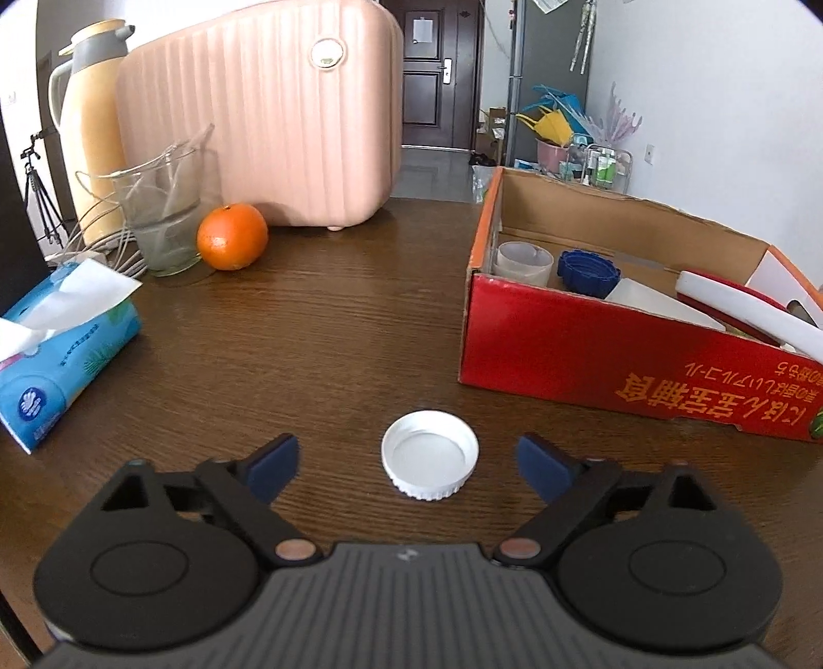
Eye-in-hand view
(1) Assess: is the white bottle cap at (430, 449) too wide for a finger spread of 26 mm?
[A] Yes
[B] No
Solution: [A] Yes
(2) On screen, is the blue cap at (587, 273) positioned down or up compared with the white bottle cap at (430, 449)?
[A] down
[B] up
Solution: [B] up
(3) is the cardboard box at (550, 342) farther from the camera than the blue cap at (587, 273) or closer? select one please
[A] farther
[B] closer
Solution: [B] closer
(4) Seen from the wrist camera, is moving the white bottle cap at (430, 449) toward the blue cap at (587, 273) a move to the right or to the left?
[A] left
[B] right
Solution: [B] right
